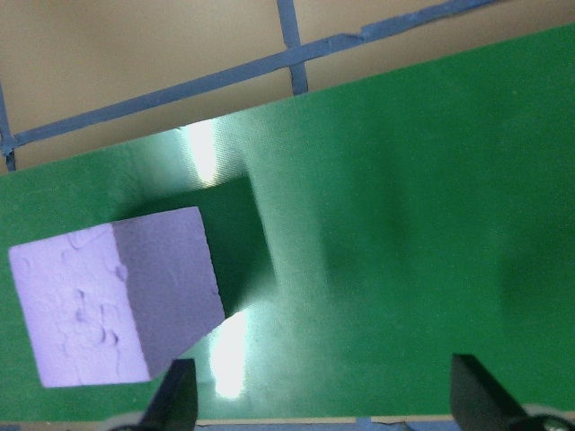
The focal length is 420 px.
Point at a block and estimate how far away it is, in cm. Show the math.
Location: (117, 301)
Edge pixels: (102, 225), (138, 381)
Span in the image = sqrt((138 - 102)**2 + (381 - 225)**2) = 160 px
True span ~ 6.0 cm
Depth = focal length * true span / span in the image = 420 * 6.0 / 160 = 15.8 cm
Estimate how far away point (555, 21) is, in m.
0.212
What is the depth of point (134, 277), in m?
0.160
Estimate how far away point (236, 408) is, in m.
0.208
